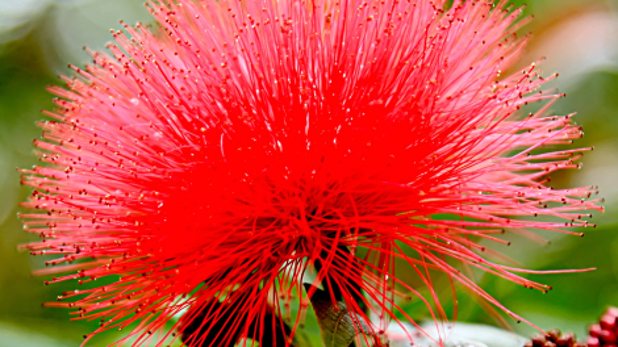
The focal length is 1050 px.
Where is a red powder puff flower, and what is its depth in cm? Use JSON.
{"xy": [293, 153], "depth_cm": 11.9}
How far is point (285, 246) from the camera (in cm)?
12.1
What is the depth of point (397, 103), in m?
0.119
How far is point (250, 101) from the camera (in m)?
0.119
